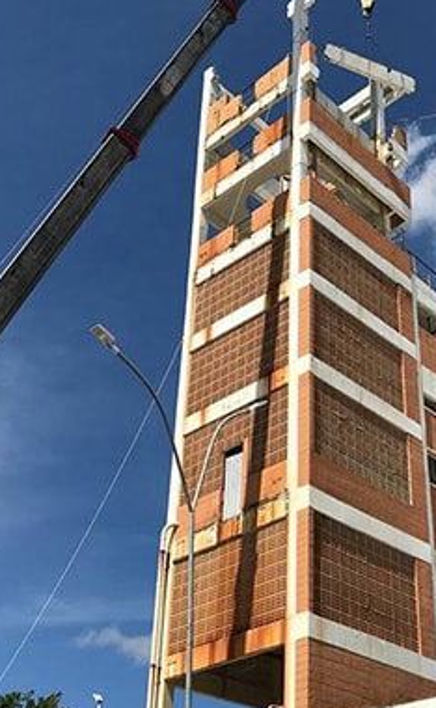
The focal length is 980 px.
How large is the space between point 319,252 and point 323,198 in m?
2.25

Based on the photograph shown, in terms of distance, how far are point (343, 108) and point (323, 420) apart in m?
17.8

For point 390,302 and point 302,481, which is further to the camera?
point 390,302

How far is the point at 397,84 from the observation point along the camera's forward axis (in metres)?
41.4

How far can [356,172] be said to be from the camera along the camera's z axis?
37.9 metres

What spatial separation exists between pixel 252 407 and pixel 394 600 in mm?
7433

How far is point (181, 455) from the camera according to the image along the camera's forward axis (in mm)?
34256

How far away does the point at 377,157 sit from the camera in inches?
1587

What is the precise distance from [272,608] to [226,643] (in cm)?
196

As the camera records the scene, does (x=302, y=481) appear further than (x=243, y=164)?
No

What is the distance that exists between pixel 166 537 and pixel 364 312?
10563mm

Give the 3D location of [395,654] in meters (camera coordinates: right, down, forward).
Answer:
(5.34, 9.02, 29.31)

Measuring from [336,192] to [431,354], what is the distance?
7.44 meters

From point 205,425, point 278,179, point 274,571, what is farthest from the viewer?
point 278,179

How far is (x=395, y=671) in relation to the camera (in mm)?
29100

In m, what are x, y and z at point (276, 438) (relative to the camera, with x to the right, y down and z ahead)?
(1.85, 2.66, 30.85)

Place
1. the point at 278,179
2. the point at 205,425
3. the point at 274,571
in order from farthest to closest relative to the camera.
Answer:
the point at 278,179
the point at 205,425
the point at 274,571

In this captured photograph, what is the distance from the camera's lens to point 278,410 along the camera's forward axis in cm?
3132

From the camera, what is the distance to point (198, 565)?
102 ft

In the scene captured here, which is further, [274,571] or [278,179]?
[278,179]

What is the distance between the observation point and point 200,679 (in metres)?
31.4

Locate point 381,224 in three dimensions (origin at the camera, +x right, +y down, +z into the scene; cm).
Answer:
(670, -533, 3991)

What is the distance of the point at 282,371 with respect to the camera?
104 feet
